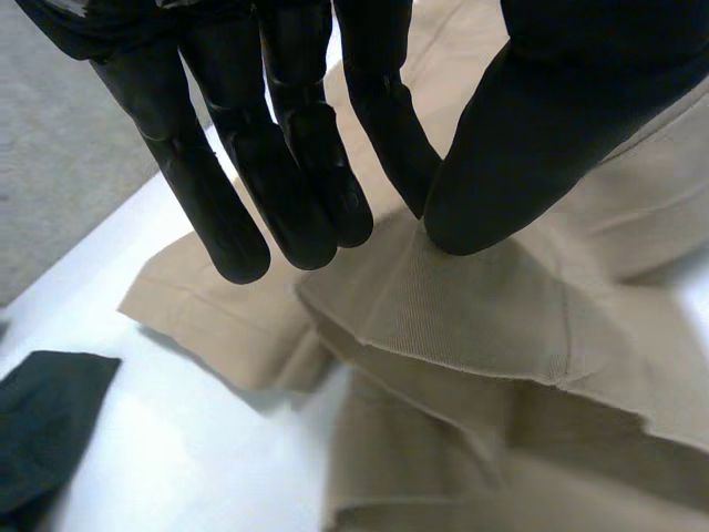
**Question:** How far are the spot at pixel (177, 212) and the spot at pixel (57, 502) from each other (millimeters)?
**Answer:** Roughly 321 mm.

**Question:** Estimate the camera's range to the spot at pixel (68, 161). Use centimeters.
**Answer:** 60.0 cm or so.

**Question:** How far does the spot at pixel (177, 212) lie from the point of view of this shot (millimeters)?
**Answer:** It's roughly 507 mm from the lens.

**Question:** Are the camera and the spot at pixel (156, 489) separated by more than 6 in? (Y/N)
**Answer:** Y

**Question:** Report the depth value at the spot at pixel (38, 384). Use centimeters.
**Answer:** It's 32.1 cm away.

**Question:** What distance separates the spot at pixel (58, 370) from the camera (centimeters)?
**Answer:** I'd estimate 32.9 cm.

